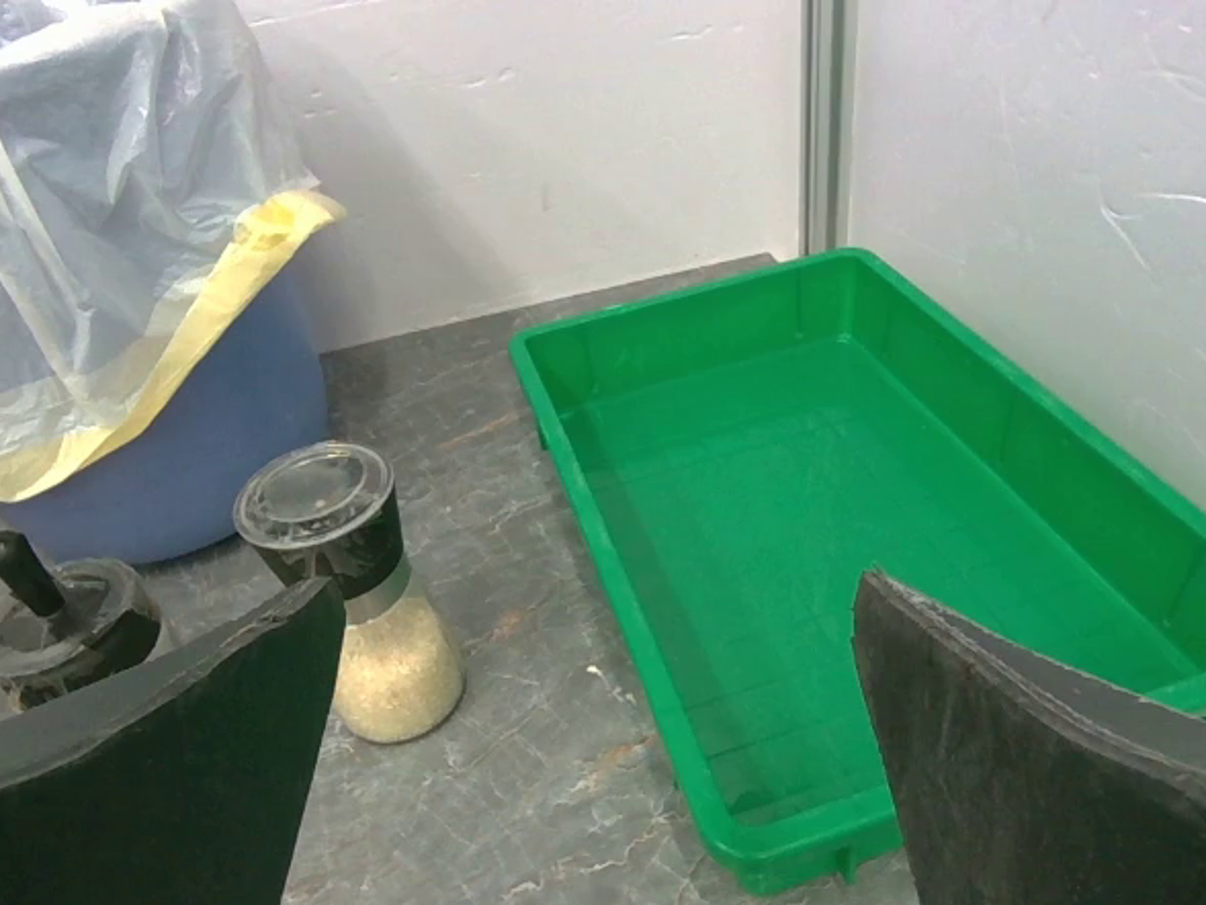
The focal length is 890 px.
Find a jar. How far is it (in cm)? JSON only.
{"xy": [314, 512], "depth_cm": 33.2}
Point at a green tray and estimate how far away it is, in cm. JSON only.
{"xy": [795, 435], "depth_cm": 53.9}
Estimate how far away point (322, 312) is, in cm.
68.4
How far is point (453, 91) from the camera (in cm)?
61.3
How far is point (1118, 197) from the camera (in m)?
0.406
